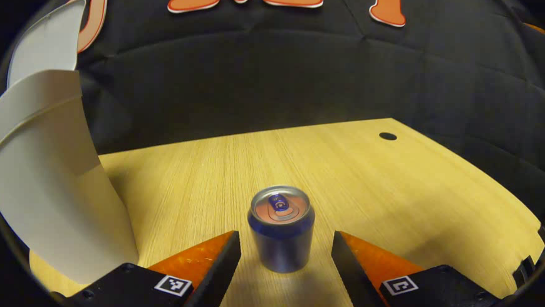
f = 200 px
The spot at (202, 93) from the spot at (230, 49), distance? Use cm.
15.2
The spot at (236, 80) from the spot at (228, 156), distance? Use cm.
22.4
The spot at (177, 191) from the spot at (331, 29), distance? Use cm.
58.6
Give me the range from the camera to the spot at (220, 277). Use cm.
9.4
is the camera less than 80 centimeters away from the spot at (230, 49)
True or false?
True
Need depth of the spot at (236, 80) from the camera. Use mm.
491
